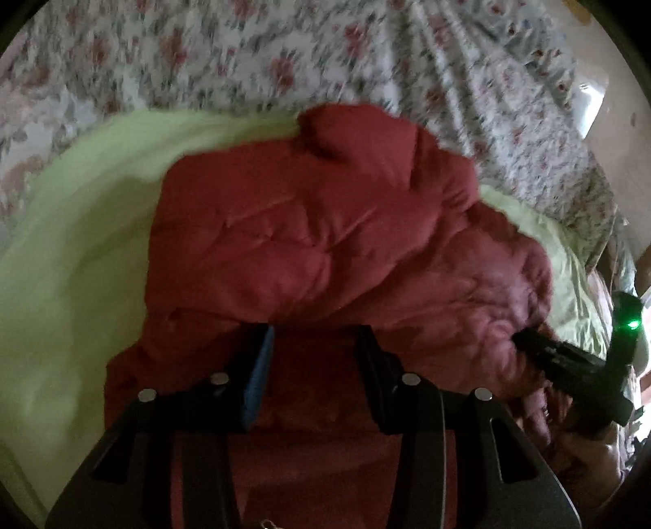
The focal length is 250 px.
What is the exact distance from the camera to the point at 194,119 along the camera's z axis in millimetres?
251

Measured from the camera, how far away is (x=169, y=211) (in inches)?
4.96

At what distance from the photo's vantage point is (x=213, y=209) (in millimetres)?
126

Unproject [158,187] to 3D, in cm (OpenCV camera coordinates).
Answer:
(-14.9, -7.6, 20.0)

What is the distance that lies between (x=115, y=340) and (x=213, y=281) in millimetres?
107

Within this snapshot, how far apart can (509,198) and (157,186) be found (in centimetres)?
60.8

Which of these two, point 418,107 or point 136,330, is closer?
point 136,330

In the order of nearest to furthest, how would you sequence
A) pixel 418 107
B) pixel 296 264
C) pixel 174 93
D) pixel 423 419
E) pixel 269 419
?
pixel 423 419
pixel 269 419
pixel 296 264
pixel 174 93
pixel 418 107

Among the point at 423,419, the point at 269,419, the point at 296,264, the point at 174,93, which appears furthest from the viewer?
the point at 174,93

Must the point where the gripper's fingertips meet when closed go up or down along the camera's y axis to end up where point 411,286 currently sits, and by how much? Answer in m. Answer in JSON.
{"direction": "up", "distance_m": 0.023}

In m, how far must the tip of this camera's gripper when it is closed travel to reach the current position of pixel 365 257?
0.05

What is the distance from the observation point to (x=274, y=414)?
0.10 metres

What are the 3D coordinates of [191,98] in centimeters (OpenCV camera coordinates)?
(-16.2, -22.2, 24.8)

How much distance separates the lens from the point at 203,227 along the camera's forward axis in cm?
12.1

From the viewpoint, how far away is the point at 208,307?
0.350 ft

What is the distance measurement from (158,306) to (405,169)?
0.840 feet

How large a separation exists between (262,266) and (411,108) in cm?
33.0

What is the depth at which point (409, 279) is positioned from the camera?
13.5 centimetres

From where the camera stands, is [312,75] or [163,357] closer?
[163,357]

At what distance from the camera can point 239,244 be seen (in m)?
0.12

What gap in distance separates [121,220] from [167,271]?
129mm

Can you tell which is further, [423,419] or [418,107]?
[418,107]

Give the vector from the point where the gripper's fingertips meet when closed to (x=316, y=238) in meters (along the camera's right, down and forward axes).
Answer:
(0.002, -0.049, 0.002)

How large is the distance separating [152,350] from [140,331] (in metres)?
0.06

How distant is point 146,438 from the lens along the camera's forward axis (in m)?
0.05

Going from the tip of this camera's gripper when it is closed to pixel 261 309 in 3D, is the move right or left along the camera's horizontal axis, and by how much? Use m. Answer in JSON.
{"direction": "left", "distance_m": 0.024}

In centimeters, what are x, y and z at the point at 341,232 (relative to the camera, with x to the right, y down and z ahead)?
(1.5, -1.8, 13.5)
